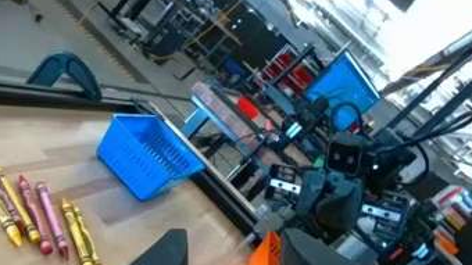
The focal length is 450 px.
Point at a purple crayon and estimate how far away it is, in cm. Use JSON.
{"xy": [61, 242], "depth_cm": 38.2}
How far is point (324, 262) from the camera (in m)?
0.08
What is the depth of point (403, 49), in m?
4.21
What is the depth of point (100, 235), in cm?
44.7
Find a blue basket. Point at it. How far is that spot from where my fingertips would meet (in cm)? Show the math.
Where the fingertips would meet: pixel (240, 253), depth ≈ 11.0 cm
Blue basket: pixel (142, 150), depth ≈ 54.8 cm
Ahead = object depth − fingertip depth = 54.8 − 11.0 = 43.8 cm
Right of the fingertips ≈ -7.9 cm
Down from the fingertips ≈ -4.9 cm
Straight-line distance = √(ahead² + right² + down²) = √(43.8² + (-7.9)² + (-4.9)²) = 44.8 cm
